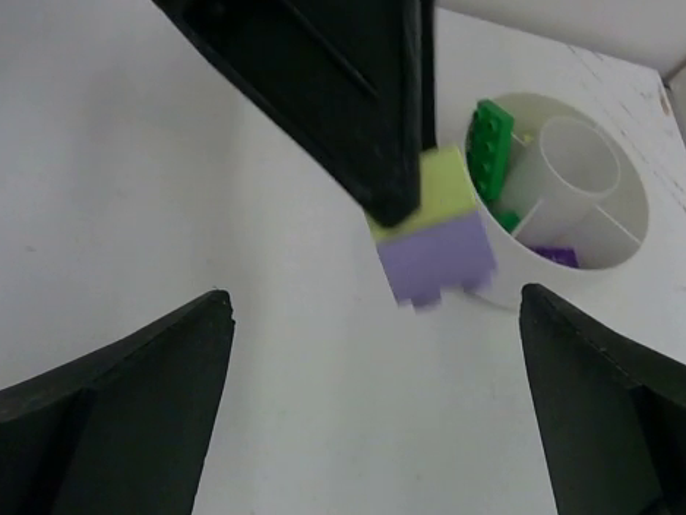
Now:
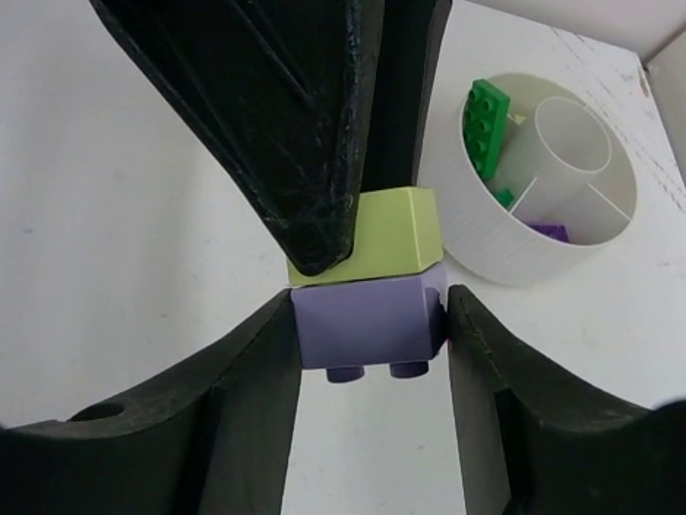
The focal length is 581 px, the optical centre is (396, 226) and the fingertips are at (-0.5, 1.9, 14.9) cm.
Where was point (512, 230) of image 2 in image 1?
[516, 254]
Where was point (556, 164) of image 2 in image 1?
[561, 186]
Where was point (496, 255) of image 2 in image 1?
[500, 280]
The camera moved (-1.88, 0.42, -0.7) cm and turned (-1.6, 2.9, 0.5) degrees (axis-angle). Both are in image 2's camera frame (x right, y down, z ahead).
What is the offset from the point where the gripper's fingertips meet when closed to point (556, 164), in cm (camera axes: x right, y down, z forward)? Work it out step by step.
Match in image 1: (561, 186)
Lens distortion: small
Without the rotation = (561, 186) rotated by (1.6, -2.9, -0.5) degrees = (530, 169)
Disparity in x = 530 − 556 = -26 px
Pixels from centre = 530 − 396 = 134 px
Depth = (focal length × move right − pixels from centre × move ahead) / disparity = (581 × (-1.88) − 134 × (-0.7)) / (-26) = (-1092.28 − (-93.8)) / (-26) = -998.48 / (-26) = 38.4 cm
Right of the camera = (x − centre x) × depth / focal length = (556 − 396) × 38.4 / 581 = 10.6 cm
Down from the camera = (y − centre y) × depth / focal length = (164 − 226) × 38.4 / 581 = -4.1 cm
From the fingertips = (right, down, depth) − fingertips = (10.6, -4.1, 38.4) − (-0.5, 1.9, 14.9) = (11.1, -6.0, 23.5) cm
Would the fingertips close on that exact spot? no
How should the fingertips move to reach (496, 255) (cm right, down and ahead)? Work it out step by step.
Match in image 1: (500, 280)
Lens distortion: small
Without the rotation = (500, 280) rotated by (1.6, -2.9, -0.5) degrees = (470, 263)
Disparity in x = 470 − 496 = -26 px
Pixels from centre = 470 − 396 = 74 px
Depth = (focal length × move right − pixels from centre × move ahead) / disparity = (581 × (-1.88) − 74 × (-0.7)) / (-26) = (-1092.28 − (-51.8)) / (-26) = -1040.48 / (-26) = 40.0 cm
Right of the camera = (x − centre x) × depth / focal length = (496 − 396) × 40.0 / 581 = 6.9 cm
Down from the camera = (y − centre y) × depth / focal length = (255 − 226) × 40.0 / 581 = 2.0 cm
From the fingertips = (right, down, depth) − fingertips = (6.9, 2.0, 40.0) − (-0.5, 1.9, 14.9) = (7.4, 0.1, 25.1) cm
Would the fingertips close on that exact spot? no
